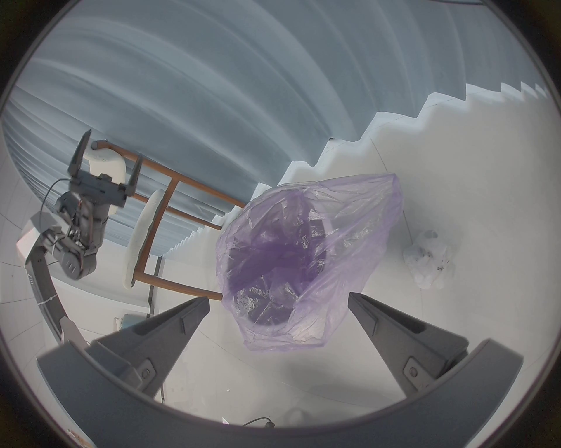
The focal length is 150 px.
How far is the spot at pixel (168, 235) from where the picture was taken, in inches? No need to be exact. Answer in a sentence.
=> It's roughly 58 inches from the lens.
what is distance of the spot at pixel (354, 163) to the camera
I need it in inches. No need to be exact. Answer in a sentence.
=> The camera is 17 inches from the spot at pixel (354, 163).
How far off is the spot at pixel (144, 279) from whoever took this picture, in inches? No need to be exact. Answer in a sentence.
=> It's 13 inches away.
What's the z-distance of the spot at pixel (152, 157) from the camera, in inches? No need to be exact. Tell me briefly.
=> Roughly 17 inches.
From where the camera stands, is the spot at pixel (204, 266) or the spot at pixel (144, 213) closer? Tell me briefly.
=> The spot at pixel (144, 213), it seems.
What's the length of the vector from the spot at pixel (144, 213) to the spot at pixel (199, 169), in inches? No need to be exact. Tell me briefly.
=> Looks like 11 inches.
What is the distance between the camera and the spot at pixel (199, 169), in inches? No need to be exact. Tell me briefly.
=> Looks like 22 inches.
Determine the distance from the spot at pixel (152, 157) to the spot at pixel (168, 235). I need it in inches. No need to be exact. Tell me briefly.
=> About 52 inches.
